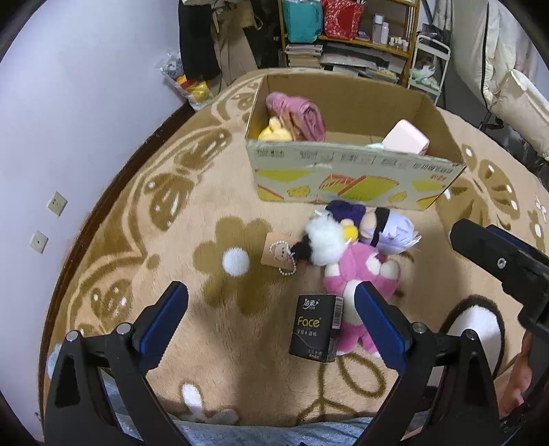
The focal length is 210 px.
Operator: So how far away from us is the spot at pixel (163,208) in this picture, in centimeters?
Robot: It's roughly 30.2 cm from the lens.
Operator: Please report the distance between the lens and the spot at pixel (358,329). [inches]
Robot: It's about 6.7 in away.
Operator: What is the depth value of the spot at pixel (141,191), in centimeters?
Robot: It's about 31.7 cm away.
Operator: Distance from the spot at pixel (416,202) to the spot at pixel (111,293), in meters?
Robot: approx 0.453 m
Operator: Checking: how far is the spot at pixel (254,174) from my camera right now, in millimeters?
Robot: 226 mm, roughly.
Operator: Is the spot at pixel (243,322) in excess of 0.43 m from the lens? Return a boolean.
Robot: false
